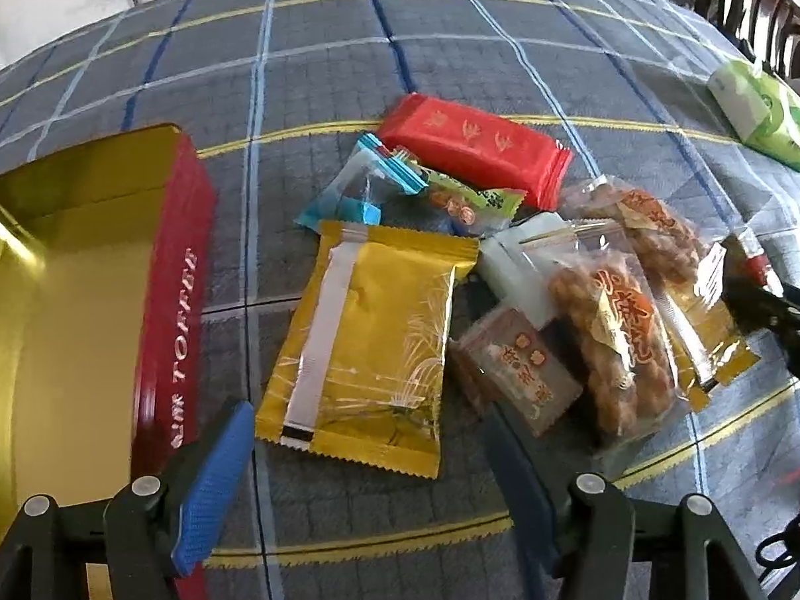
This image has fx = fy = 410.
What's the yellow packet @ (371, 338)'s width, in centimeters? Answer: 6.4 cm
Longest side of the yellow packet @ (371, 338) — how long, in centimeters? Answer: 9.8 cm
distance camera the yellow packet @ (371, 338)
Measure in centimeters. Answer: 15.7 cm
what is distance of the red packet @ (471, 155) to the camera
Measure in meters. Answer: 0.199 m
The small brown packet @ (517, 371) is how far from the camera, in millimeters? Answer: 144 mm
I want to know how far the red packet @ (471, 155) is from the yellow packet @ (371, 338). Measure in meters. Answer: 0.111 m
